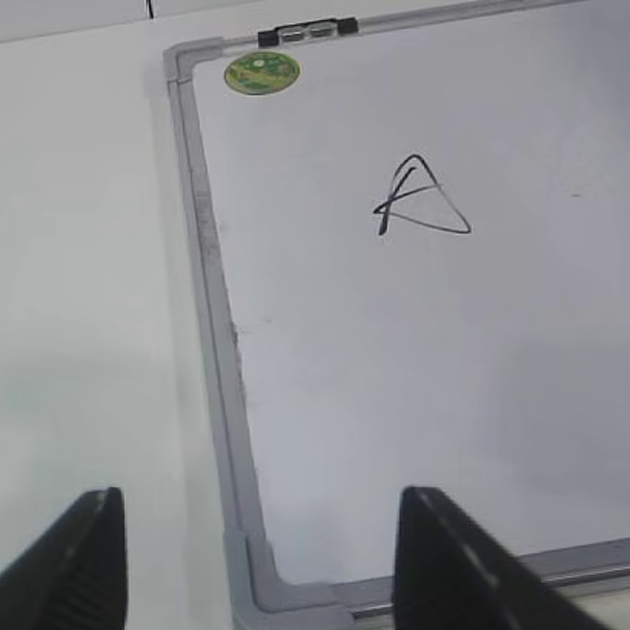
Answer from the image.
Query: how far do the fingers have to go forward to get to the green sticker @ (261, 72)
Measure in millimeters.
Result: around 385 mm
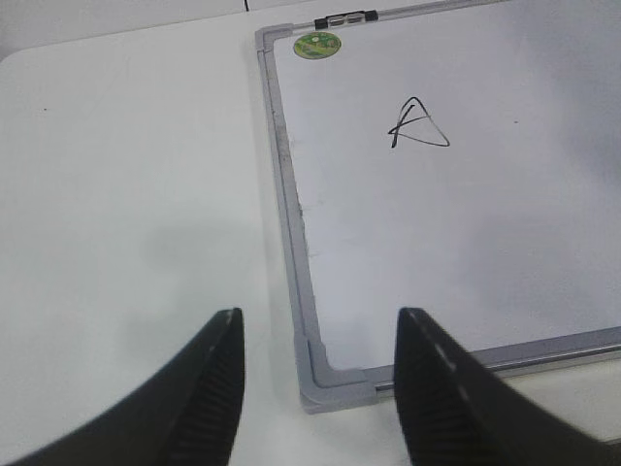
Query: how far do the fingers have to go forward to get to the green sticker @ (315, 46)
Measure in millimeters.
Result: around 384 mm
